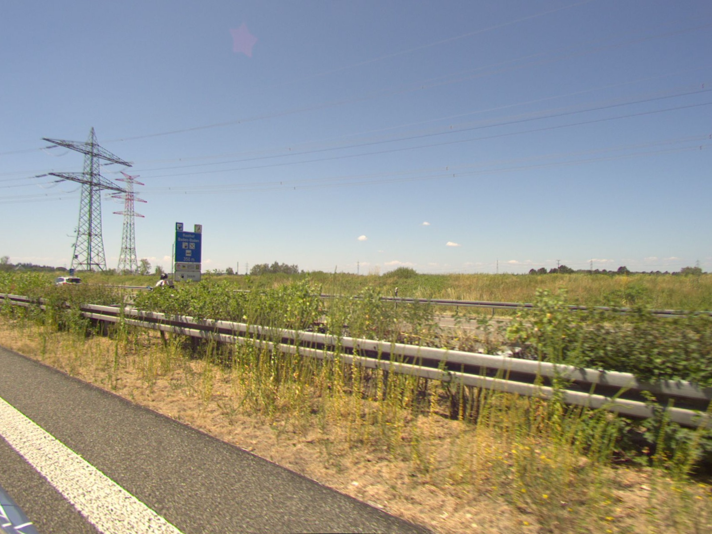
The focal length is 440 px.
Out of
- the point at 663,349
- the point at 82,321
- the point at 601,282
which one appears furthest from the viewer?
the point at 601,282

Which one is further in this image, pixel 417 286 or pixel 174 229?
pixel 174 229

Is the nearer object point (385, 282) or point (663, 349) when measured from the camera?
point (663, 349)

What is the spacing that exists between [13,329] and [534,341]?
13263 millimetres

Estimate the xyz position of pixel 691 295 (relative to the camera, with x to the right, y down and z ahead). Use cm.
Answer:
(1508, 124, 2055)

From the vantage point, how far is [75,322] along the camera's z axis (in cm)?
954

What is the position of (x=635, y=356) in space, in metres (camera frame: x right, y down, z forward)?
(1.99, 0.62, 3.24)

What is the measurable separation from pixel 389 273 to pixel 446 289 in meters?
5.55

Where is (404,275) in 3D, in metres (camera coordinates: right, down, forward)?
(3.51, 0.62, 32.46)

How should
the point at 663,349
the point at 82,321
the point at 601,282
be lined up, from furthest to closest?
the point at 601,282 → the point at 82,321 → the point at 663,349

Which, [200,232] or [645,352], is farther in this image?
[200,232]

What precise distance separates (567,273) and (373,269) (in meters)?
14.1

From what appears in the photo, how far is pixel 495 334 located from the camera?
4.59 metres

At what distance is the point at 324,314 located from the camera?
596cm

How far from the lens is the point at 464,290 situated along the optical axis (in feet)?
91.9

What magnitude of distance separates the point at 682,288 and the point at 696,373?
22985 mm

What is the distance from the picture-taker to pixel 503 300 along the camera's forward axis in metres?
25.6

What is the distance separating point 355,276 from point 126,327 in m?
25.2

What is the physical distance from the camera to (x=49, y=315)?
39.6 feet

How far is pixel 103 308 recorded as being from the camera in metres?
9.17

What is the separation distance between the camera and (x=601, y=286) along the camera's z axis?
2394cm

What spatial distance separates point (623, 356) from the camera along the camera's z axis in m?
3.21

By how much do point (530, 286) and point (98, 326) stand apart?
2270 centimetres
